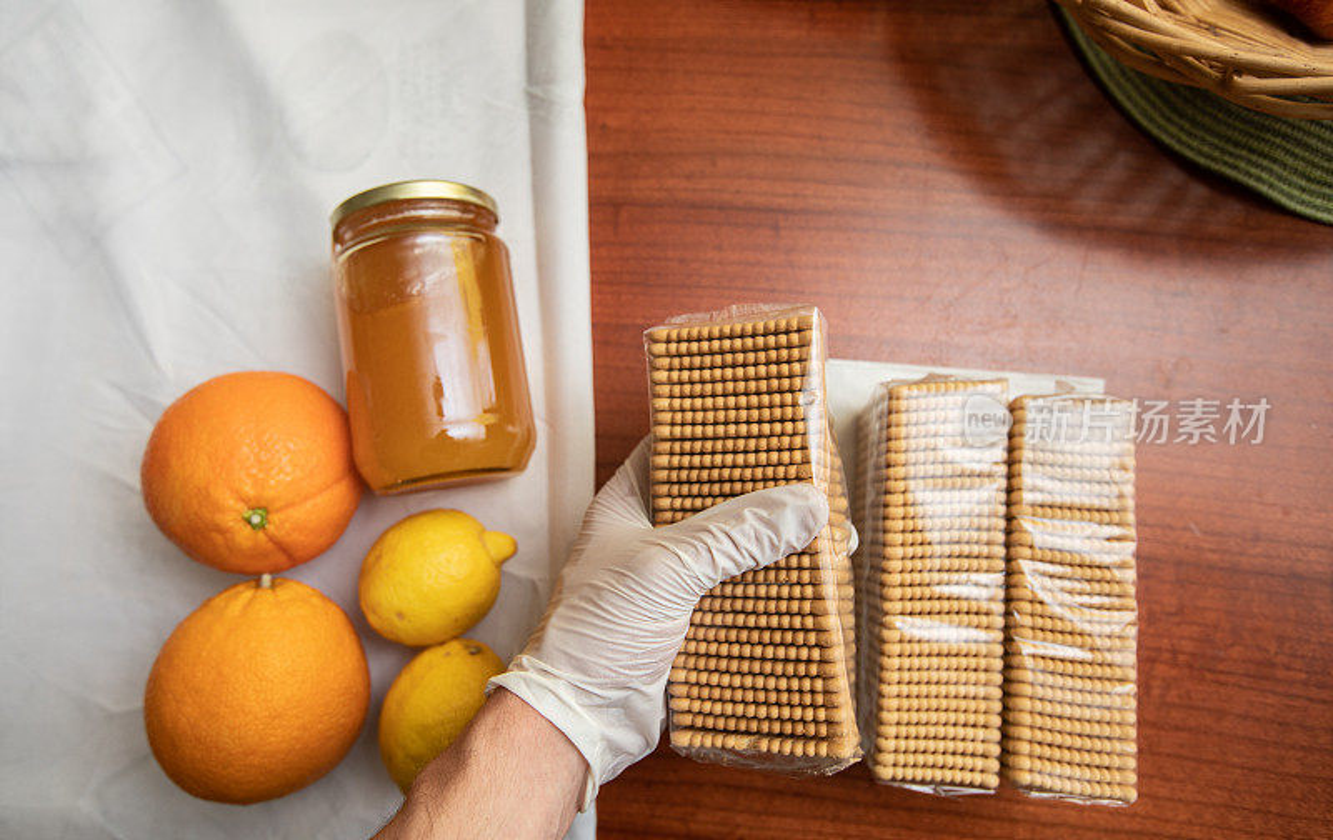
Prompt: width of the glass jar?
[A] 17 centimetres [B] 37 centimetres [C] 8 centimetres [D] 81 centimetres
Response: [C]

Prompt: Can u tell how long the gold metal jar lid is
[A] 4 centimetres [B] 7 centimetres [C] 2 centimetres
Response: [B]

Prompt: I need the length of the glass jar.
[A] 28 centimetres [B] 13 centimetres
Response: [B]

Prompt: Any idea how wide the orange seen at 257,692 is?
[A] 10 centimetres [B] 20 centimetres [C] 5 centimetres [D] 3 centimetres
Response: [A]

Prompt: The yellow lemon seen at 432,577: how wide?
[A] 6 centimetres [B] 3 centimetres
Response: [A]

